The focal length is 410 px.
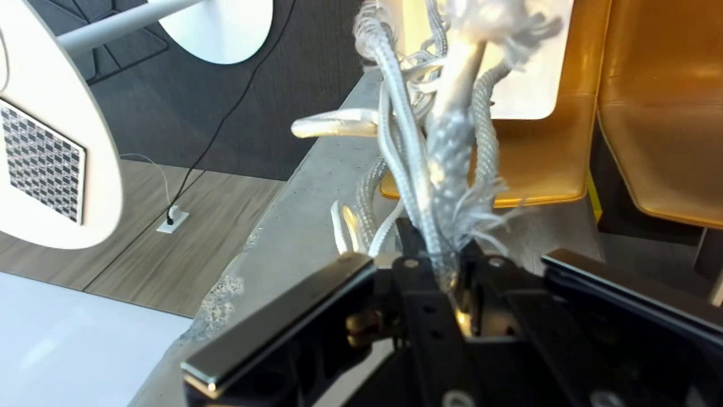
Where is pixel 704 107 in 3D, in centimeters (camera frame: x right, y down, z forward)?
(62.9, -17.9, 76.3)

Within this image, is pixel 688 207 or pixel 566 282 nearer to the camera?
pixel 566 282

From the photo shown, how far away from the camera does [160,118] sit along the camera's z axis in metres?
2.130

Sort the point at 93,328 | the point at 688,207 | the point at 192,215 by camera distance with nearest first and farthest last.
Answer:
1. the point at 688,207
2. the point at 93,328
3. the point at 192,215

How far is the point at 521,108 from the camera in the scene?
0.728 metres

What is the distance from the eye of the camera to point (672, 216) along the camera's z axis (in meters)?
0.647

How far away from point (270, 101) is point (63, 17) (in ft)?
3.251

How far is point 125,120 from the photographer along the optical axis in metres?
2.214

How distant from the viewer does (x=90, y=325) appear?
1.640 metres

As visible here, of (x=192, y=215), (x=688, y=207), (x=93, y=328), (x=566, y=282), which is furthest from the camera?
(x=192, y=215)

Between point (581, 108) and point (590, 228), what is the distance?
27.9 cm

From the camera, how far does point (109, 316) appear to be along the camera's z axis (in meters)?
1.665

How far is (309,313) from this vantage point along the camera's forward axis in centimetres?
10.3

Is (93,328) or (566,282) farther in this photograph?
(93,328)

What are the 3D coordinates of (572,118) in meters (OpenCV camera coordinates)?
(0.406, -0.167, 0.801)

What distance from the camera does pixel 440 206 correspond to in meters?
0.148

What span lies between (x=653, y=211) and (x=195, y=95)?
190.1 cm

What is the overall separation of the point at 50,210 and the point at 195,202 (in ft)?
3.467

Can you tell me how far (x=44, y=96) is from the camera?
784mm

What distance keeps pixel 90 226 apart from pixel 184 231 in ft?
3.082

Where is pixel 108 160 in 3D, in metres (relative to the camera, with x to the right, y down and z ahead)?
(-0.518, -0.091, 0.849)

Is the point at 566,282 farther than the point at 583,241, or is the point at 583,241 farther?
the point at 583,241

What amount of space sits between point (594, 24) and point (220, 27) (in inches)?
58.06
